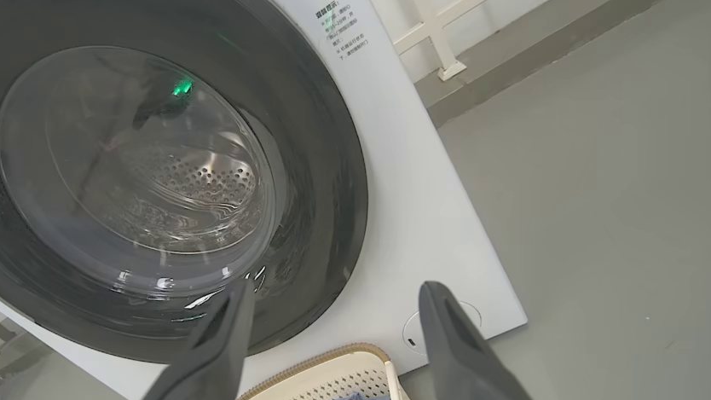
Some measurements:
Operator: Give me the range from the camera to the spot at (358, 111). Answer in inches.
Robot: Somewhere near 15.8 inches.
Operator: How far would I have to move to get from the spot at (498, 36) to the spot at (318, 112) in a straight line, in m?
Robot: Roughly 1.067 metres.
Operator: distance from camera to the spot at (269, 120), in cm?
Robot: 37.1 centimetres, roughly.
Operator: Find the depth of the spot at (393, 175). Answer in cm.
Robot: The camera is 44.0 centimetres from the spot at (393, 175).
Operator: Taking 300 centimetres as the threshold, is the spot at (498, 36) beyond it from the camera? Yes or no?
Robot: no
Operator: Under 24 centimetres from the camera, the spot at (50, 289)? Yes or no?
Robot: no
